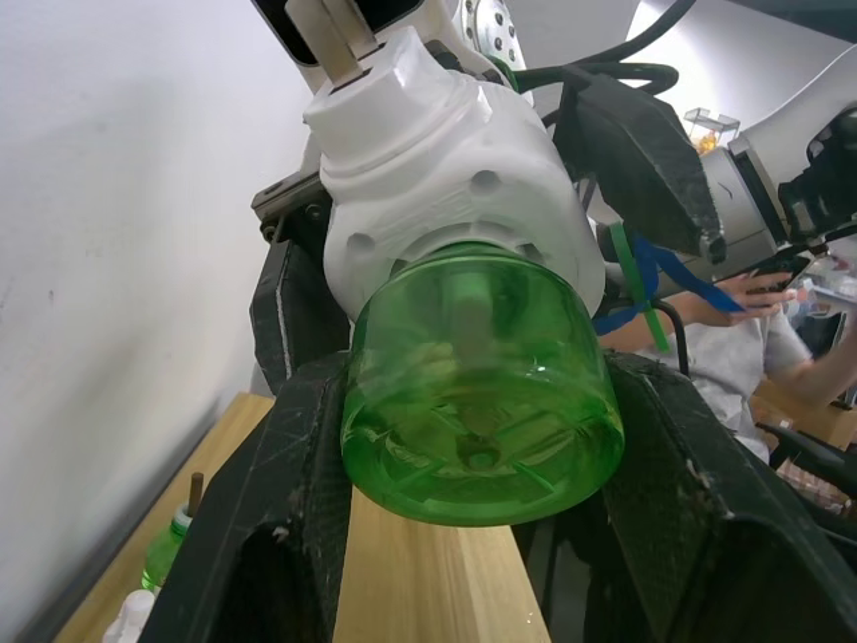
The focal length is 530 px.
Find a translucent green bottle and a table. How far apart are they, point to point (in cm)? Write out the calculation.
Translucent green bottle: at (476, 389), depth ≈ 7.9 cm
Table: at (435, 576), depth ≈ 36.9 cm
Difference across the image ≈ 16.8 cm
Depth difference = 36.9 - 7.9 = 29.0 cm
Distance = √(difference across the image² + depth difference²) = √(16.8² + 29.0²) = 33.5 cm
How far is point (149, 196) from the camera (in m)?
0.330
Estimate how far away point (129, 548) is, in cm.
32.5
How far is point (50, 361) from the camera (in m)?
0.265
